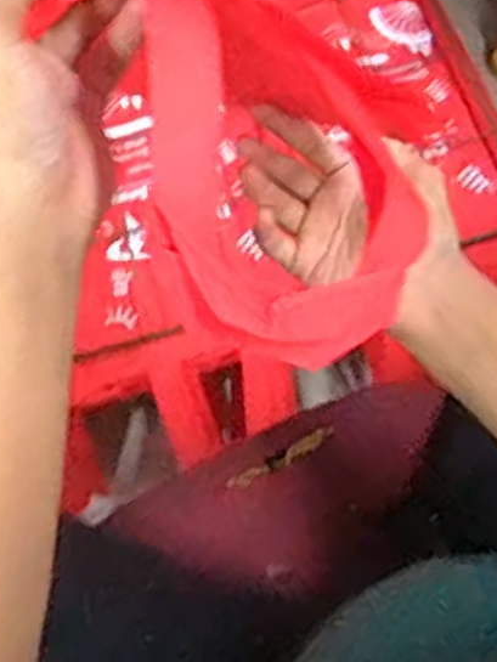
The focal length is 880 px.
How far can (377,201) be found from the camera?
0.337m

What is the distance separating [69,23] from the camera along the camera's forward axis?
0.345 meters

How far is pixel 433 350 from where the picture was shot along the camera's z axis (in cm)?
48.8

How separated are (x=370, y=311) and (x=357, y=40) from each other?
74.0 cm

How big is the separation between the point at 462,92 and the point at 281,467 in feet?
1.663

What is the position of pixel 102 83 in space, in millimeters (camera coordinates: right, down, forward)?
(-60, -103, 354)

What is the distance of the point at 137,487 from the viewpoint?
107.6cm

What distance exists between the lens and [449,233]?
0.484 meters

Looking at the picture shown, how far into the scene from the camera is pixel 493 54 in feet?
4.384

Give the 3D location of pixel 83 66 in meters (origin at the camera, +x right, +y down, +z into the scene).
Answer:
(-0.068, -0.109, 0.351)

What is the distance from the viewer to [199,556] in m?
0.685

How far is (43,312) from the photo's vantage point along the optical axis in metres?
0.319

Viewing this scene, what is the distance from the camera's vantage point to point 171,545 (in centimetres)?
69.0

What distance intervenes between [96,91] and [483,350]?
9.82 inches

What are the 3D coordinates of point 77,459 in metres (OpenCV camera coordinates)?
(-0.199, 0.146, 1.045)

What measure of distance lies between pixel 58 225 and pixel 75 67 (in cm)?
7.9
